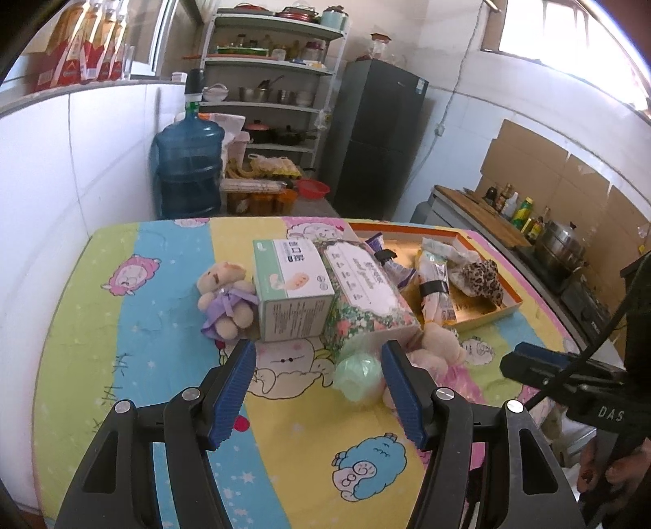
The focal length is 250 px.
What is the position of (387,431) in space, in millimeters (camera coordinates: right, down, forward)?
(63, 144, 201)

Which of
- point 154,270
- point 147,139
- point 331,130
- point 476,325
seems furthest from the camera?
point 331,130

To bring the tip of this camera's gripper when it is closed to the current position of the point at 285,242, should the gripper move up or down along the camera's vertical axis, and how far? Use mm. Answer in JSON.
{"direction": "up", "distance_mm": 75}

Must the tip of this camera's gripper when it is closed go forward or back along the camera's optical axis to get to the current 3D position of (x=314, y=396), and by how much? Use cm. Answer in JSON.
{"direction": "forward", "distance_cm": 8.6}

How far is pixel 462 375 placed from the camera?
0.262 m

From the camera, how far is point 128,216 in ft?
1.700

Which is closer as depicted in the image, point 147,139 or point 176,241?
point 176,241

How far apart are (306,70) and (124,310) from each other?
82.26 inches

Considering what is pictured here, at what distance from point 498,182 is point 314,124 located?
5.008 feet

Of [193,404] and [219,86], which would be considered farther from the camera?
[219,86]

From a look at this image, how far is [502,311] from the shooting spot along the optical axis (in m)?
0.333

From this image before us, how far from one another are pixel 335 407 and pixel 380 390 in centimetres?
4.6

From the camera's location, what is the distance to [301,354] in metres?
0.249

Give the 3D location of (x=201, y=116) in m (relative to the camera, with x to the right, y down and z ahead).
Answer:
(-0.581, -0.790, 0.932)

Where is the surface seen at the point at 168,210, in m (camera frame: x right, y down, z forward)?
(-0.610, -0.275, 0.847)

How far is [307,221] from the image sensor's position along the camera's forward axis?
46.0cm

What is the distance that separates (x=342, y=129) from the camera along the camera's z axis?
1819 mm

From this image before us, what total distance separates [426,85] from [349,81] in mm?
643

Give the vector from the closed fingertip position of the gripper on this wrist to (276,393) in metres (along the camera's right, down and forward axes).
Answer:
(-0.040, 0.070, 0.081)

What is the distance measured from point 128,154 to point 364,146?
69.76 inches

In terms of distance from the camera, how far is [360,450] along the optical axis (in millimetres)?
184

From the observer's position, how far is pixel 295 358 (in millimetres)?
243

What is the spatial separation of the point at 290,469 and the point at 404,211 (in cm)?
246.6

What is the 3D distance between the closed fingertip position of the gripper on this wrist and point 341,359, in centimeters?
12.0

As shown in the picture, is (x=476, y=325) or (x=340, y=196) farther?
(x=340, y=196)

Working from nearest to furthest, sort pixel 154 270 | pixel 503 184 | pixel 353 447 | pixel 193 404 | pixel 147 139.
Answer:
pixel 193 404, pixel 353 447, pixel 154 270, pixel 147 139, pixel 503 184

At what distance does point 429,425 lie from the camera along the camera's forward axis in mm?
65
